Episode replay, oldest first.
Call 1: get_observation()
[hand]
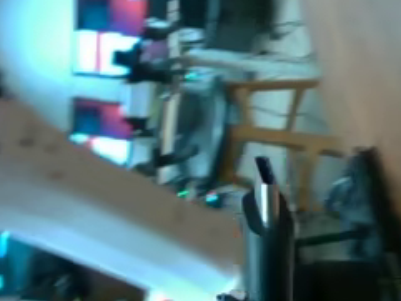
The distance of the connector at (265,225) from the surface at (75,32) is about 2.79 m.
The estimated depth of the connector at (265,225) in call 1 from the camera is 0.09 m.
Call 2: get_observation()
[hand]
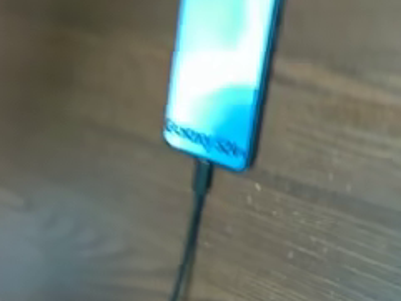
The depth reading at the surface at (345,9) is 0.30 m.
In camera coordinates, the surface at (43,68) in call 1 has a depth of 3.75 m.
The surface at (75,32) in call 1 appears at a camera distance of 2.74 m.
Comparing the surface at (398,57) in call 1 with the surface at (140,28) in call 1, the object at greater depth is the surface at (140,28) in call 1.
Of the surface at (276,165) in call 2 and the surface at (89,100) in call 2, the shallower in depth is the surface at (276,165) in call 2.
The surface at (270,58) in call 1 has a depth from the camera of 3.23 m.
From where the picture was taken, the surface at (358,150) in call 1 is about 0.52 m away.
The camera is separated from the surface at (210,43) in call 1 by 3.37 m.
